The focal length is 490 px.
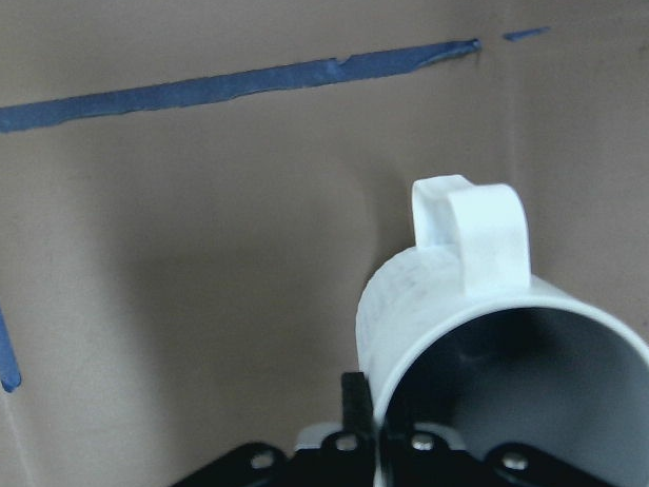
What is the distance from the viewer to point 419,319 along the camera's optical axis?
0.497ft

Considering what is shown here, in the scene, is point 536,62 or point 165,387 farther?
point 165,387

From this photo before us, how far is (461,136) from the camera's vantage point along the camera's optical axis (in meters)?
0.206

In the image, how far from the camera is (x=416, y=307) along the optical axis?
0.160 m

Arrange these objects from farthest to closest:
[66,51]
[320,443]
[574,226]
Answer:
[574,226]
[66,51]
[320,443]

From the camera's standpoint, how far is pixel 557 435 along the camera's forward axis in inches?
7.01

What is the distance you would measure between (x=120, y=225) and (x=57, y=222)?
2.6cm

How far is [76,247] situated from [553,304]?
0.190m

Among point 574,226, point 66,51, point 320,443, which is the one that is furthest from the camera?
point 574,226

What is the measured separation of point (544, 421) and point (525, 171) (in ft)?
0.334

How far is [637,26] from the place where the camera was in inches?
7.91

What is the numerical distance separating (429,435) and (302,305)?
109 mm

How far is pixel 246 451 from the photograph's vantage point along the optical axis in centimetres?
10.8

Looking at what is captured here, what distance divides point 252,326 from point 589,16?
19.3cm

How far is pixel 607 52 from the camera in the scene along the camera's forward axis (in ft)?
0.664

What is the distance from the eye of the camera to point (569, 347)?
0.618 feet

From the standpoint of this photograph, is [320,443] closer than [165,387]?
Yes

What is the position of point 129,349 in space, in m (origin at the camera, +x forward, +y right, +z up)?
(0.218, -0.088, -0.048)

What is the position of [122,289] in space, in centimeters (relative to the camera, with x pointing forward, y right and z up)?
(21.3, -8.8, -2.0)

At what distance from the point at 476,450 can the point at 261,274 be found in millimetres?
114

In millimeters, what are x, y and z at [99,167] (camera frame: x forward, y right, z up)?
(203, -93, 32)

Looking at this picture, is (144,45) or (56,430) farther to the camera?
(56,430)

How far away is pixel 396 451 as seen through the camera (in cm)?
11.4
